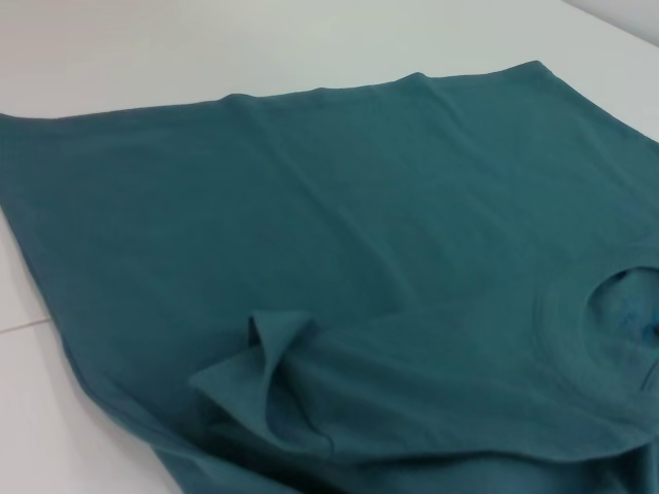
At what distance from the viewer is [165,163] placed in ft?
1.35

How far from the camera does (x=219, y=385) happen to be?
273 mm

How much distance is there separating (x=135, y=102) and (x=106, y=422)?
0.933 ft

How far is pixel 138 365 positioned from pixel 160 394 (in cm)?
1.9

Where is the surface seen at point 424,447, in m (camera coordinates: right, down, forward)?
(0.043, 0.084, 0.271)

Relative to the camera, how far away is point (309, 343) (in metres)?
0.31

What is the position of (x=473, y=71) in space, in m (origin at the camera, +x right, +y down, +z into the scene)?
(0.152, -0.182, 0.640)

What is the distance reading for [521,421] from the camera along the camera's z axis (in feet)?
0.96

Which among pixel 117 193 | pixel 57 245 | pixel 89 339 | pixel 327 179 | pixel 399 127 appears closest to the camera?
pixel 89 339

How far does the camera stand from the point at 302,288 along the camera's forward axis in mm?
340

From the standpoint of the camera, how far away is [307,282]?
34.4cm

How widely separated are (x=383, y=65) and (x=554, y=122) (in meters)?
0.17

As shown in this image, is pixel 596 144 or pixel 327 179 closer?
pixel 327 179

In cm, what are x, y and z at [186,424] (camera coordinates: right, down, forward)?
(-5.7, 7.2, 26.2)

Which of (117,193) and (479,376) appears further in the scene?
(117,193)

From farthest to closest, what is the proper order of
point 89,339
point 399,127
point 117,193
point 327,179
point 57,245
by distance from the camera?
1. point 399,127
2. point 327,179
3. point 117,193
4. point 57,245
5. point 89,339

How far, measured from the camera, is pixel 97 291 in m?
0.31

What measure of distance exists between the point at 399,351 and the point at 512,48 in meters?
0.52

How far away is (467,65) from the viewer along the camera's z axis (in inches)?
25.65

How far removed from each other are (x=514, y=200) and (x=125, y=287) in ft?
0.91

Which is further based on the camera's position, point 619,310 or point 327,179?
point 327,179

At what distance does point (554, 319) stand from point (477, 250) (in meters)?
0.07

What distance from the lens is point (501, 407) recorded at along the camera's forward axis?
0.971ft
